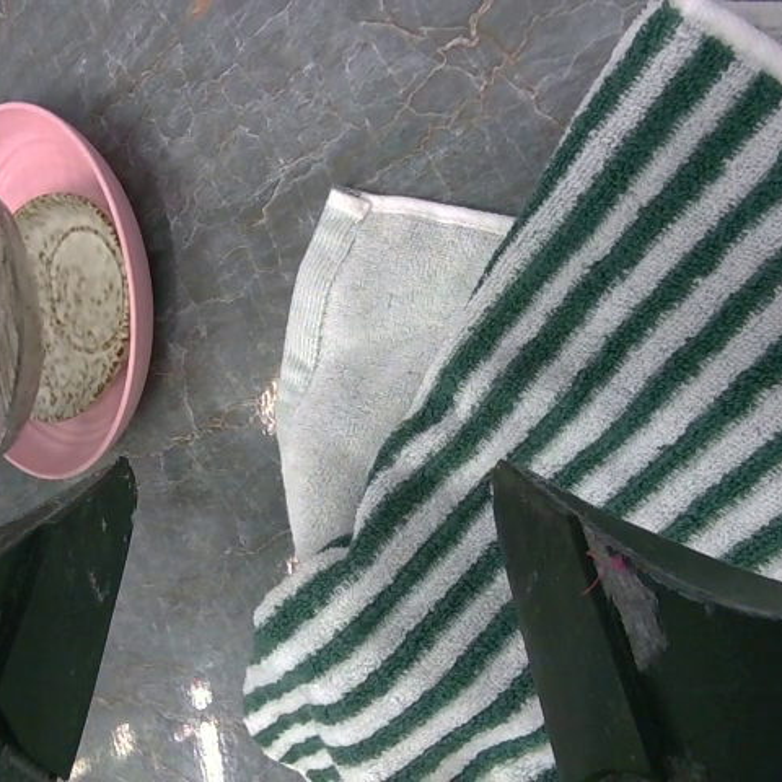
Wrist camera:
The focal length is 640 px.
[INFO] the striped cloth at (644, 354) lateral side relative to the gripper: Right.
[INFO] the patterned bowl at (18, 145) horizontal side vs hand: Left.
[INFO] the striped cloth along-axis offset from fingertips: 4.3 cm.
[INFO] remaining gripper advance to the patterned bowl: 24.6 cm.
